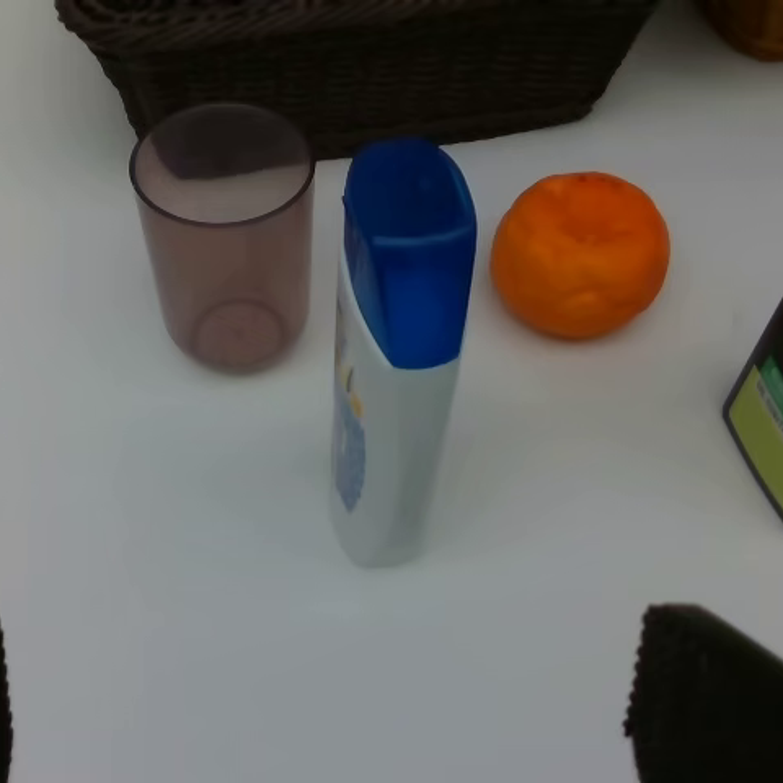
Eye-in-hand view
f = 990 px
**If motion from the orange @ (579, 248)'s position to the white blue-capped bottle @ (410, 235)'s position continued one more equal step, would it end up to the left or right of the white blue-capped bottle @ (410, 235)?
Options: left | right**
left

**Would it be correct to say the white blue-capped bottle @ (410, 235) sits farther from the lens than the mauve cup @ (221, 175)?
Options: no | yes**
no

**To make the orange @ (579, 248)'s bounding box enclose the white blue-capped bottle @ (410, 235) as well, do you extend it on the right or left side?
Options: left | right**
left

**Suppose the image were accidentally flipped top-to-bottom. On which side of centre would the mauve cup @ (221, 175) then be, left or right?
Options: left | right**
left

